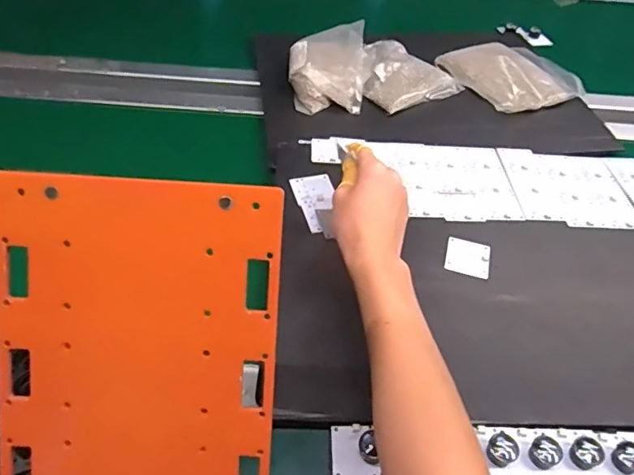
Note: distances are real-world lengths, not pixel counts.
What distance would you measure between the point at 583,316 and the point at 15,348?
1.567 feet

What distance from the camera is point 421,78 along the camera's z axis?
78.4cm

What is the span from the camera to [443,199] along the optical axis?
1.995 ft

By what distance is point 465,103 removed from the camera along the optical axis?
0.75 metres

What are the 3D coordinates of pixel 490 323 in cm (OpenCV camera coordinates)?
(16.5, 8.2, 49.8)

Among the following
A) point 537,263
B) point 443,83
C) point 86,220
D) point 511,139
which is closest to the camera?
point 86,220

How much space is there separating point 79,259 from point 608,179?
2.043 ft

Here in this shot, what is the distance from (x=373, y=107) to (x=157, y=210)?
51.3cm

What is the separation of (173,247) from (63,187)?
0.07 m

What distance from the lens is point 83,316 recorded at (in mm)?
300

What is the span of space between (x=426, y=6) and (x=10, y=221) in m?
1.05

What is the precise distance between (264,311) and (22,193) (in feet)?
0.49

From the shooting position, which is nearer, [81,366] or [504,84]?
[81,366]

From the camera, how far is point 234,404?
31.1cm

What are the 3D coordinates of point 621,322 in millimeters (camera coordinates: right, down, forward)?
(295, 82, 506)

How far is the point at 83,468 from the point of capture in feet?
1.03

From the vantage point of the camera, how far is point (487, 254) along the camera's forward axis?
551 mm

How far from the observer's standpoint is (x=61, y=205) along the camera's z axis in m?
0.29

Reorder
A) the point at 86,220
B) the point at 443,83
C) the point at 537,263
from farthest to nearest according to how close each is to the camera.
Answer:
the point at 443,83, the point at 537,263, the point at 86,220

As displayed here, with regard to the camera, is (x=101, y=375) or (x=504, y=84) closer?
(x=101, y=375)

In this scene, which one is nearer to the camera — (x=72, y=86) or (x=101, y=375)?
(x=101, y=375)

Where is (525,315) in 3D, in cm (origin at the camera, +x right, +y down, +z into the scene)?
(20.1, 7.5, 50.4)

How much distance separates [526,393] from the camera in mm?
456
